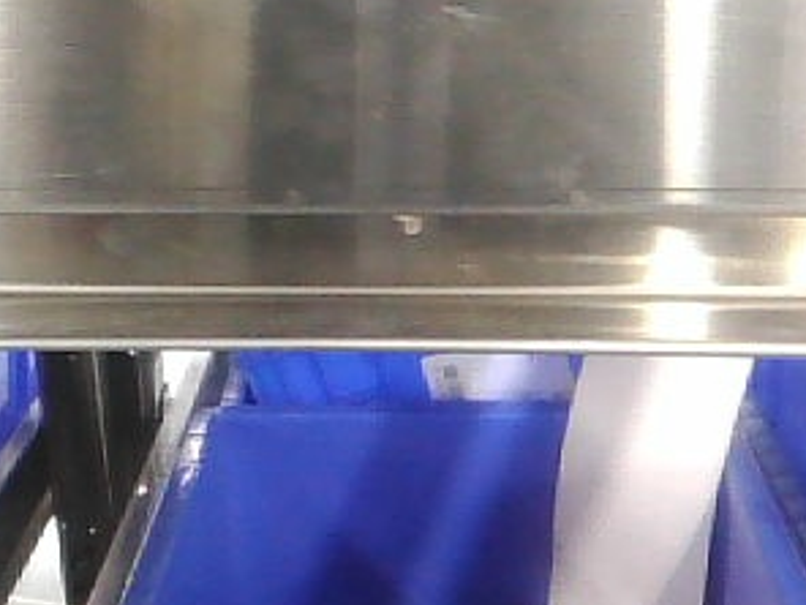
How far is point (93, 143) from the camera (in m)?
0.273
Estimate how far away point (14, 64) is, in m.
0.269
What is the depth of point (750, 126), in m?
0.267
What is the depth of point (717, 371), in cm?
83.1
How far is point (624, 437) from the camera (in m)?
0.852
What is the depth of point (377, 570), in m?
0.913
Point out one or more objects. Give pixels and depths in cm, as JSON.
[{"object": "white paper strip", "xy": [649, 440], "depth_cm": 84.1}]
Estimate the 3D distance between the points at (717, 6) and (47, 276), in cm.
16.2
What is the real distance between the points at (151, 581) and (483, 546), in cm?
26.6
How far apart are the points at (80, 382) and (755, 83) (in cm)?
106.2
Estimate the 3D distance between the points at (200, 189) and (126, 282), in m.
0.050
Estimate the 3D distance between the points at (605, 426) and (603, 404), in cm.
1.4
